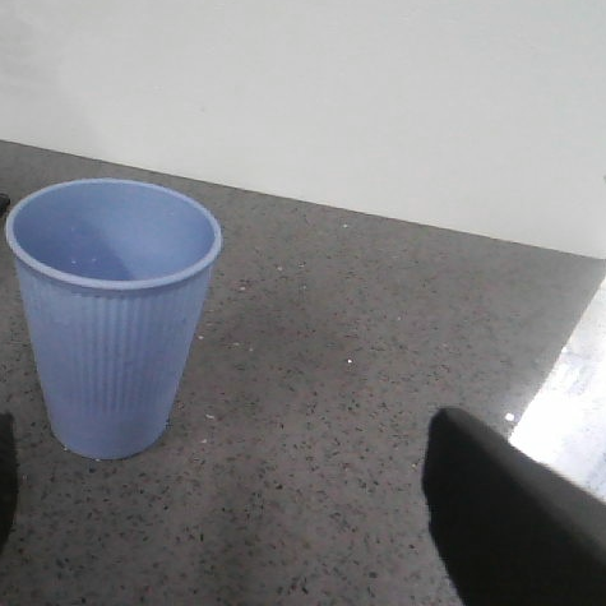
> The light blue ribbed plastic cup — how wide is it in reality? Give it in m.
0.067 meters
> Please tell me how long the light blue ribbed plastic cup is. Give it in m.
0.118 meters
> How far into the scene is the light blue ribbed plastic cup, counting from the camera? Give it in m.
0.277 meters
